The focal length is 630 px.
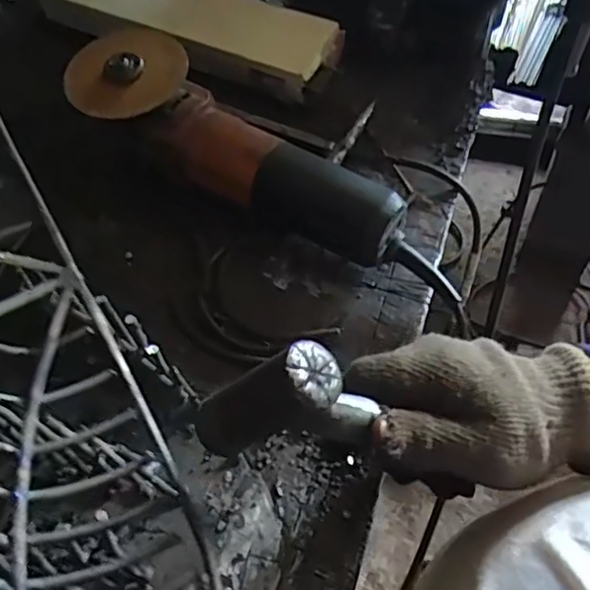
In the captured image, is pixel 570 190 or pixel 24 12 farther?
pixel 570 190

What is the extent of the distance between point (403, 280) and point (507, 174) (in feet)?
4.524

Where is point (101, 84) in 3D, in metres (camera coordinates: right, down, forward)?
(-0.146, -0.159, 0.474)

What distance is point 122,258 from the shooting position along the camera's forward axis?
0.496m

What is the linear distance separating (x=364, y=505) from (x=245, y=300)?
0.173 m

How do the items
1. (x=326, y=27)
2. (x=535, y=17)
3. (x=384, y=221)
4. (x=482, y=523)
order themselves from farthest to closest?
(x=535, y=17)
(x=326, y=27)
(x=384, y=221)
(x=482, y=523)

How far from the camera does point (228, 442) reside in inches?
11.26

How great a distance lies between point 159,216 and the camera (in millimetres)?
522

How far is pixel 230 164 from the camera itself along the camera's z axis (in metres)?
0.475

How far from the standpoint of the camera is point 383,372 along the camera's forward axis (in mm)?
316

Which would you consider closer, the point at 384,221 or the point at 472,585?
the point at 472,585

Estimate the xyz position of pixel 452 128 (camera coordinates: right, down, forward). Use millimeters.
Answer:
(141, -149, 561)

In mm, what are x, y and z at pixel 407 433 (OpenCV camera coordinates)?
(53, 65, 294)

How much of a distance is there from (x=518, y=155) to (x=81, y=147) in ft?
4.656

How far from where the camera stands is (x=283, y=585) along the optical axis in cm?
35.9

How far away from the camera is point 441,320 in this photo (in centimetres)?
148.1

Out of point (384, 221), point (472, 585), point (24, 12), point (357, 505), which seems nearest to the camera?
point (472, 585)

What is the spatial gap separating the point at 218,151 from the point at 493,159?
141.9 cm

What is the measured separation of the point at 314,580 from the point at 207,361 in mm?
164

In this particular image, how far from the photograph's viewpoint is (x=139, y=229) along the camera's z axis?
0.518m

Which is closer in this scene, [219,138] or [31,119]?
[219,138]

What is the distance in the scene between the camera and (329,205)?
44.8 centimetres

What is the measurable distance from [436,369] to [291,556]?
14.8 cm
